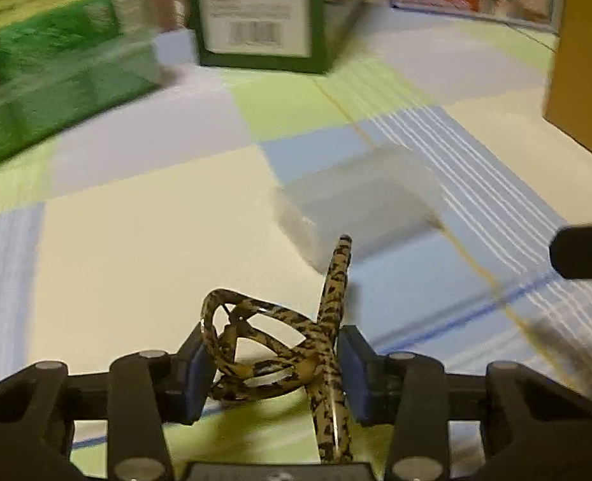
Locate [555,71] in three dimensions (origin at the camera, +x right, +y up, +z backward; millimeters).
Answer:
(194, 122, -298)

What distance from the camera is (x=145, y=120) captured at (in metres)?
0.33

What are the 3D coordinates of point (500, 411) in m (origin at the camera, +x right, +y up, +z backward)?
(0.038, -0.032, -0.079)

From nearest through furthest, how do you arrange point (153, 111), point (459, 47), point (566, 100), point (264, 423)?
1. point (264, 423)
2. point (566, 100)
3. point (153, 111)
4. point (459, 47)

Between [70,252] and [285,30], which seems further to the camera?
[285,30]

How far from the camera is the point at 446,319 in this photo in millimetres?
197

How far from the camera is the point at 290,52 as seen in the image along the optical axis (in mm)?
375

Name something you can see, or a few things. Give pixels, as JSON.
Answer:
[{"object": "clear plastic cup", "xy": [362, 202]}]

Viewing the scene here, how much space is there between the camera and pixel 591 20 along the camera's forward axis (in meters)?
0.25

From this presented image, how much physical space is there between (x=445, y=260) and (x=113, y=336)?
0.16 m

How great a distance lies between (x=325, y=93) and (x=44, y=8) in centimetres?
22.8

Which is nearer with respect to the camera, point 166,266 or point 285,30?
point 166,266

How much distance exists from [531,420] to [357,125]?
273 mm

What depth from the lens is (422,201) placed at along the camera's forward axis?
0.23m

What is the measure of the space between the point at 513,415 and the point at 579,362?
5.17 inches

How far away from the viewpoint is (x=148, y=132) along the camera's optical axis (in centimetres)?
32.2

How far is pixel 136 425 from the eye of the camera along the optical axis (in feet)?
0.24

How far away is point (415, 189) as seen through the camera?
0.748 ft
